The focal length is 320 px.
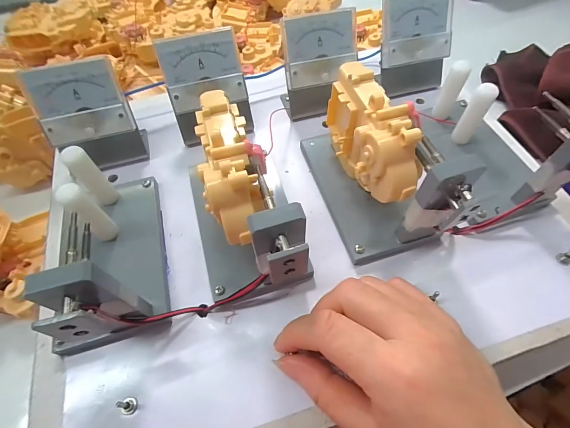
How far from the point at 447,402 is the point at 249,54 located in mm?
428

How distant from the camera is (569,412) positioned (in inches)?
28.10

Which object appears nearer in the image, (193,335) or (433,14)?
(193,335)

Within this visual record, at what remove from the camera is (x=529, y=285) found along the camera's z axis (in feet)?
0.698

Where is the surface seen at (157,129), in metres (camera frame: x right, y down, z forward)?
(-0.125, -0.083, 0.311)

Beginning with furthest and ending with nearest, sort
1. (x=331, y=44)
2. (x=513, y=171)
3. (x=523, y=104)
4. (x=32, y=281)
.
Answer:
1. (x=523, y=104)
2. (x=331, y=44)
3. (x=513, y=171)
4. (x=32, y=281)

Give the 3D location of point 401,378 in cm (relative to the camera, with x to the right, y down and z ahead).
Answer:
(5.2, 7.3, 14.0)

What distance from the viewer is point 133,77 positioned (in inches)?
14.84

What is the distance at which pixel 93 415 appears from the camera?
18.1cm

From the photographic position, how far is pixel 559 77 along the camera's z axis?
1.170 ft

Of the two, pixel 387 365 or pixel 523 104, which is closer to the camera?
pixel 387 365

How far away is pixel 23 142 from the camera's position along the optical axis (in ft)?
1.047

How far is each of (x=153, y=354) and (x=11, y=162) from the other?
26.7 cm

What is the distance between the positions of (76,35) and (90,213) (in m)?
0.354

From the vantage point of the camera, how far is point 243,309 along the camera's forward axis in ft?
0.688

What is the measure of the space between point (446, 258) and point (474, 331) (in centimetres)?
5.0

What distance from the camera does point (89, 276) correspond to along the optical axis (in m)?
0.139

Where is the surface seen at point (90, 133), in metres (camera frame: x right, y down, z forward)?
(-0.153, -0.063, 0.249)

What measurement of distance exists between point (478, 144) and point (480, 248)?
0.093 metres

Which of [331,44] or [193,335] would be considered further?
[331,44]

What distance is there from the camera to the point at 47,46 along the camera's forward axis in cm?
41.6

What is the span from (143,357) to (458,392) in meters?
0.175

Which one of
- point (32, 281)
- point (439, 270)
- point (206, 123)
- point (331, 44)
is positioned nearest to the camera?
point (32, 281)
